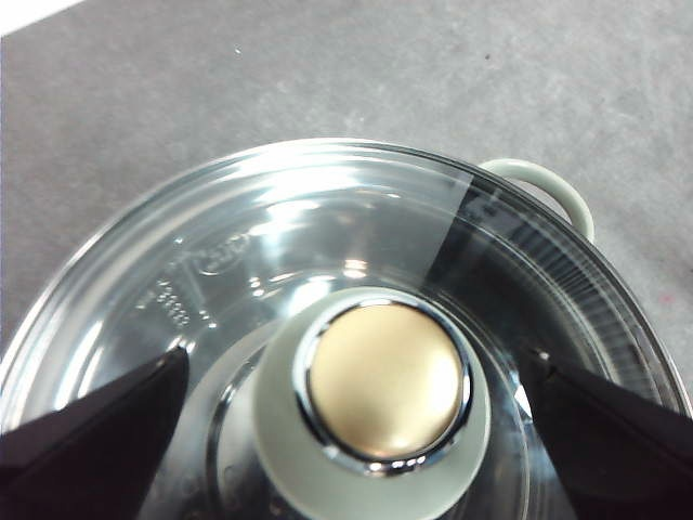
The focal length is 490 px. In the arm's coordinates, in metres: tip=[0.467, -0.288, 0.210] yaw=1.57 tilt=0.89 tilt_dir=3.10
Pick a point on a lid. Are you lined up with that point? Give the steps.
Lid: pixel (208, 268)
Going straight down, the gripper lands at: (354, 360)
Offset right in the image ≈ -0.061 m
Offset up in the image ≈ 0.062 m
Image right, in the arm's axes = (cos(yaw), sin(yaw)) = (cos(1.57), sin(1.57)) = (0.001, 1.000)
Image up, in the arm's axes = (-sin(yaw), cos(yaw)) = (-1.000, 0.001)
Move = offset right × image right + offset up × image up = -0.061 × (0.001, 1.000) + 0.062 × (-1.000, 0.001) = (-0.062, -0.061) m
Target = tip + move = (0.467, -0.288) + (-0.062, -0.061) = (0.405, -0.349) m
Distance to move = √((-0.062)² + (-0.061)²) = 0.087 m
Lined up (within 0.02 m)? 0.087 ≥ 0.02, so no
